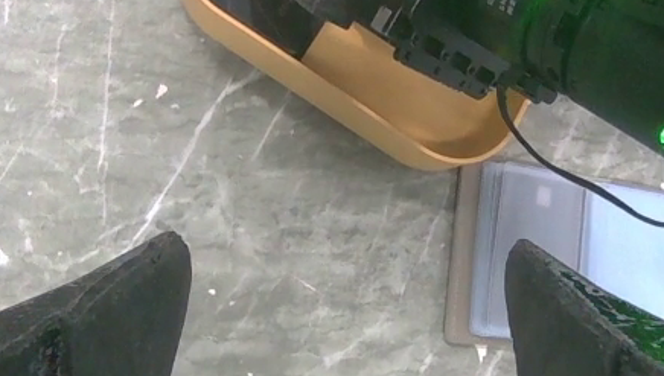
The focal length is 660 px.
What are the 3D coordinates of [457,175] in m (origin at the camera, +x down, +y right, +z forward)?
(-0.007, 0.071, 0.366)

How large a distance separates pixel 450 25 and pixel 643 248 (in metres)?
0.227

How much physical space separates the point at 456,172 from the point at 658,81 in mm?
188

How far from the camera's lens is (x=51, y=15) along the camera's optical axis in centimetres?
32.0

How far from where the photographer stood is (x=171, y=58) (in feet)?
1.092

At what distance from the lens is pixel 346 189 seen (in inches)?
13.76

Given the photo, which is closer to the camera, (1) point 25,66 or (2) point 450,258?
(1) point 25,66

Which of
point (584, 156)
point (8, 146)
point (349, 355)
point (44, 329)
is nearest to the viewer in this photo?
point (44, 329)

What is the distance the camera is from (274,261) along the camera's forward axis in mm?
336

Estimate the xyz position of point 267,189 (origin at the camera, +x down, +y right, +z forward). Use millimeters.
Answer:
(1, -32, 338)

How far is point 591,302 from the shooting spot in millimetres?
102

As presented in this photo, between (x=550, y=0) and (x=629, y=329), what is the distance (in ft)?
0.480

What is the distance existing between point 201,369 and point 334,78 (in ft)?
0.528

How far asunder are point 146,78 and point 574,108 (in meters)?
0.249

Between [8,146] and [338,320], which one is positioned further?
[338,320]

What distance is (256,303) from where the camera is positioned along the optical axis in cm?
33.1

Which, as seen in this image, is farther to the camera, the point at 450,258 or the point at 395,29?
the point at 450,258

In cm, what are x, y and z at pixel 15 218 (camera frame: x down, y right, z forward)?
(1.4, -14.3, 30.7)

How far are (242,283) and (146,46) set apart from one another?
0.127 m

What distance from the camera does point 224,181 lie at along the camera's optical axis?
13.12 inches

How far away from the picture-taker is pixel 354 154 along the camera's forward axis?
1.157 ft

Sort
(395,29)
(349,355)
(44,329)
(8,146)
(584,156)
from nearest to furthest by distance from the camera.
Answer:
(44,329), (395,29), (8,146), (349,355), (584,156)

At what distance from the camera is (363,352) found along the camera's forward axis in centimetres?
34.2
